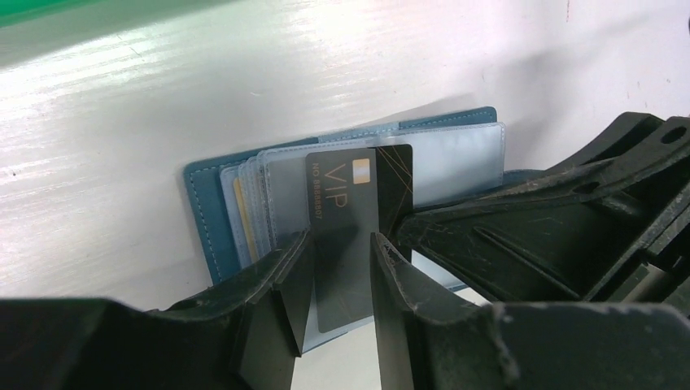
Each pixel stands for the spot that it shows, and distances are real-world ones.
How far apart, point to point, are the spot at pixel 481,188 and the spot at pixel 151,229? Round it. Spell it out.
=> sixteen centimetres
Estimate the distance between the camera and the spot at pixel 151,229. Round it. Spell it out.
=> thirteen centimetres
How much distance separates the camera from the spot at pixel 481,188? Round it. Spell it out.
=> nineteen centimetres
